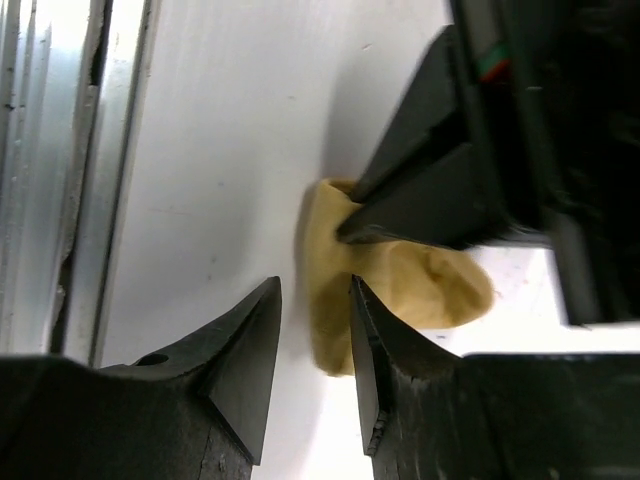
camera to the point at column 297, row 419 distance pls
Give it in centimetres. It's roughly 19.9 centimetres from the lens.
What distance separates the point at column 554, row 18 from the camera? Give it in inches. It's about 2.8 inches away.
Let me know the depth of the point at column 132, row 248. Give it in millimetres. Around 136 millimetres.
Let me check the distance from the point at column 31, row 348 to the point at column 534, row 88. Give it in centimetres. Approximately 15.9 centimetres.
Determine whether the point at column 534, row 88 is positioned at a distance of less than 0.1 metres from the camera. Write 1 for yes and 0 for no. 1
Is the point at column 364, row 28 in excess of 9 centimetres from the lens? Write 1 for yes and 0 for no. 1
